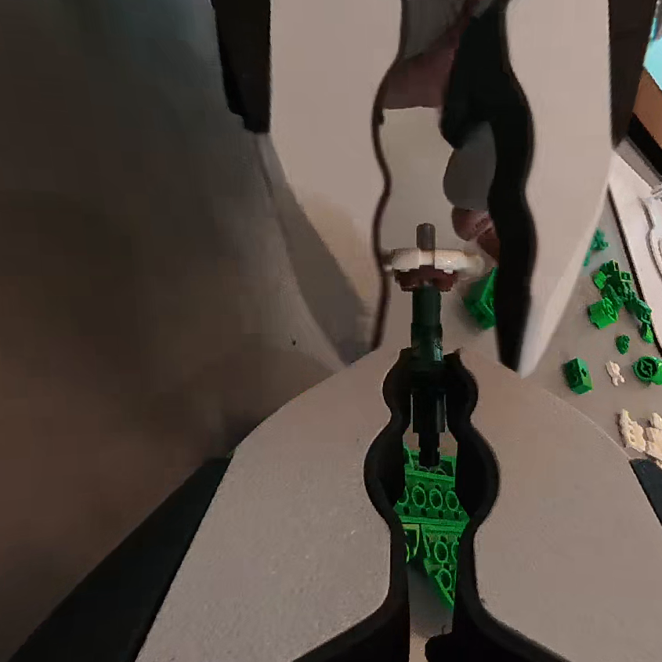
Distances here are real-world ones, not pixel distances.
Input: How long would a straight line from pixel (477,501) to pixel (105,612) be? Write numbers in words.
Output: Five centimetres.
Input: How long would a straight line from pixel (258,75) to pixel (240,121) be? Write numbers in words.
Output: Eleven centimetres.
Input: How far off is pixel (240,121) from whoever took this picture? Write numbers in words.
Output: Twenty-four centimetres.
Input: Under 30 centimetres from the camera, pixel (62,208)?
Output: Yes.
